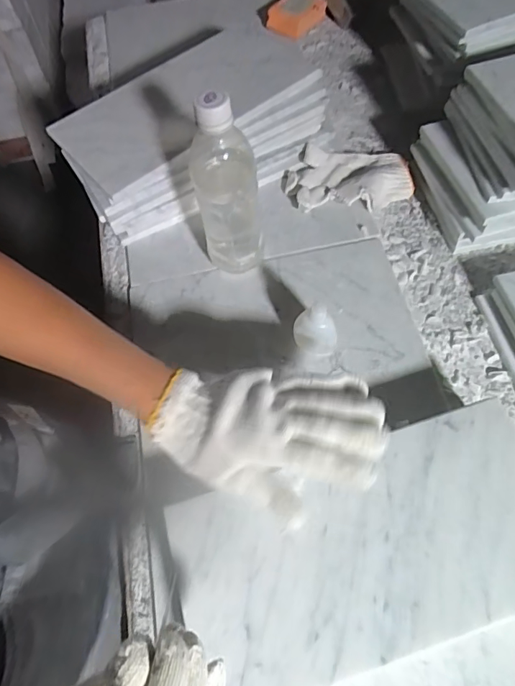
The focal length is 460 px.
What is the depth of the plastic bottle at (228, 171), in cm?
45.7
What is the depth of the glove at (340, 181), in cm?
58.3
